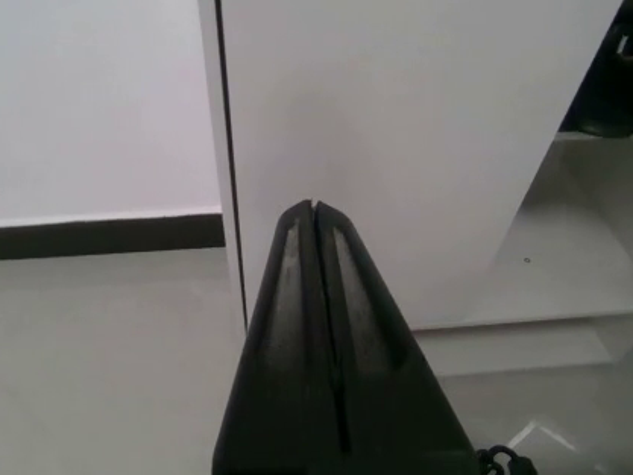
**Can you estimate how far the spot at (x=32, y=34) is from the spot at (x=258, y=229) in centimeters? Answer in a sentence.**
It comes to 32.4 cm.

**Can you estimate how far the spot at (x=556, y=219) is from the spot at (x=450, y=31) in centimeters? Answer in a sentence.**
It comes to 37.9 cm.

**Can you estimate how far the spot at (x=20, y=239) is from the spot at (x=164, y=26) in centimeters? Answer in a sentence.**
It comes to 35.0 cm.

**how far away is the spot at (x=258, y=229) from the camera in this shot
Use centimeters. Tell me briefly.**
Around 36.0 cm.

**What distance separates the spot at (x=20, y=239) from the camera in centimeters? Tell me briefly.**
61.5 cm from the camera.

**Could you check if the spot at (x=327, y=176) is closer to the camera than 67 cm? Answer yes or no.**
Yes

